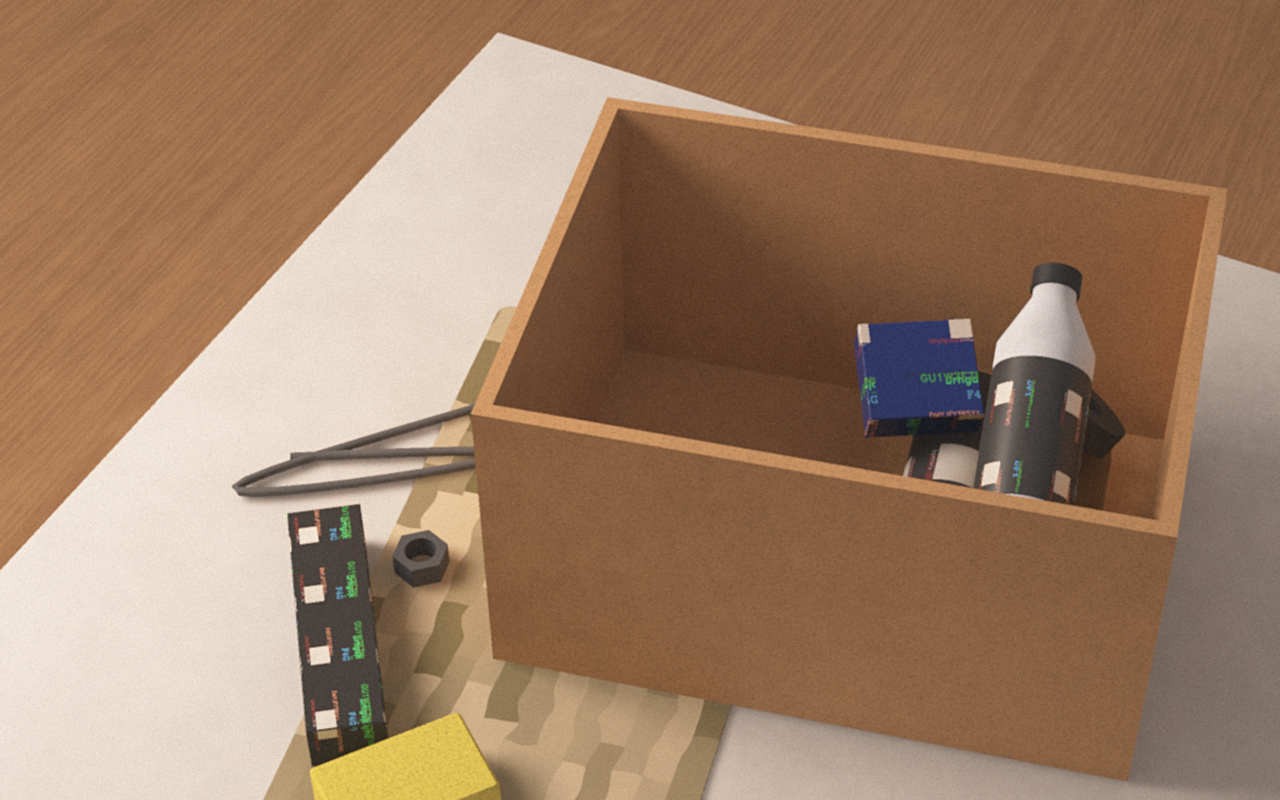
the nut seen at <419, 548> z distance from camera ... 164cm
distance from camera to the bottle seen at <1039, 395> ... 145cm
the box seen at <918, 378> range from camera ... 161cm
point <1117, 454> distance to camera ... 170cm
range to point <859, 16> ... 338cm
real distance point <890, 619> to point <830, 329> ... 31cm
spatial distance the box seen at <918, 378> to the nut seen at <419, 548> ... 34cm
